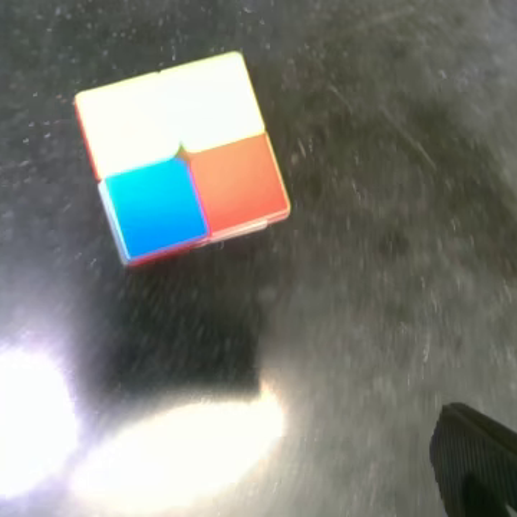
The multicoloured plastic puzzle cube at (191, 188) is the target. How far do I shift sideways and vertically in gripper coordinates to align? left by 0.007 m, up by 0.029 m
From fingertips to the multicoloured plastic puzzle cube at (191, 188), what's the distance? 0.062 m
